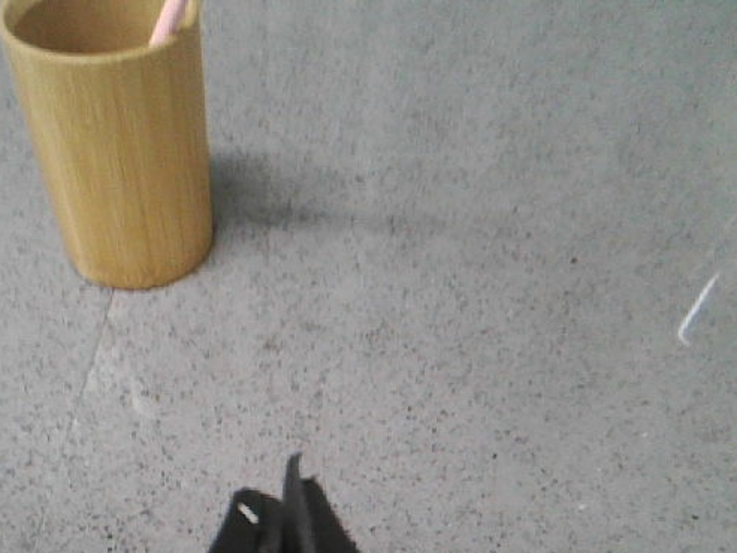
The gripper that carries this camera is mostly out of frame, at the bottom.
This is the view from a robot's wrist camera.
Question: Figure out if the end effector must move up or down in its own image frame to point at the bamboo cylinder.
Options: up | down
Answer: up

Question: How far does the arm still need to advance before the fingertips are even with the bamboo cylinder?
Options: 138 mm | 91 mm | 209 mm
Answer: 209 mm

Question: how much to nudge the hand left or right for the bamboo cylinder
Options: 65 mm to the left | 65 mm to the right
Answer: 65 mm to the left

